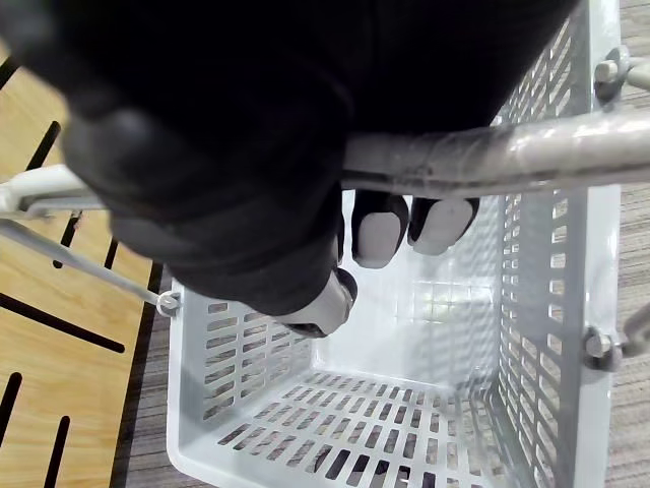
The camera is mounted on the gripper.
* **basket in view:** True
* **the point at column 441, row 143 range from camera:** 6.5 centimetres
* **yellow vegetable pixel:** Yellow vegetable not found
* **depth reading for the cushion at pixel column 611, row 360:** Cushion not visible
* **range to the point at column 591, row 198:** 12.9 centimetres
